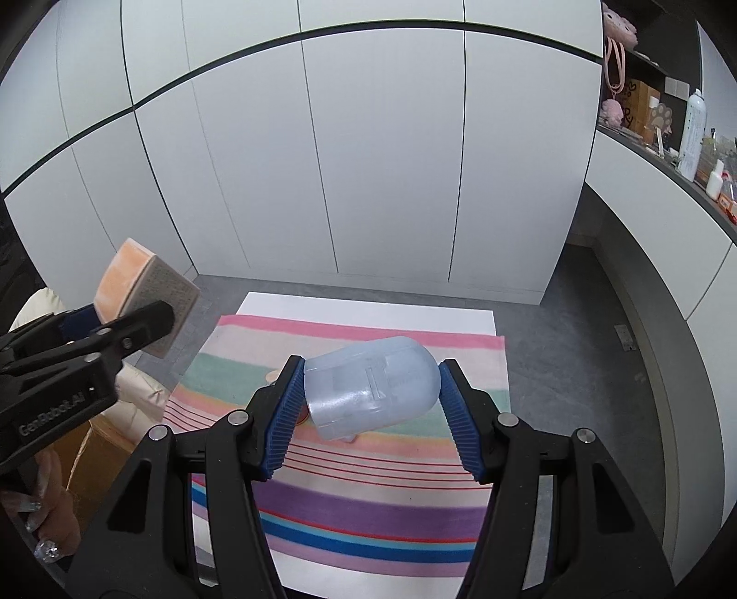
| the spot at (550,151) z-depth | 66.6 cm |
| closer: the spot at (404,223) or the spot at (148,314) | The spot at (148,314) |
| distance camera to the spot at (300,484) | 32.7 cm |
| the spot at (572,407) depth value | 75.5 cm |
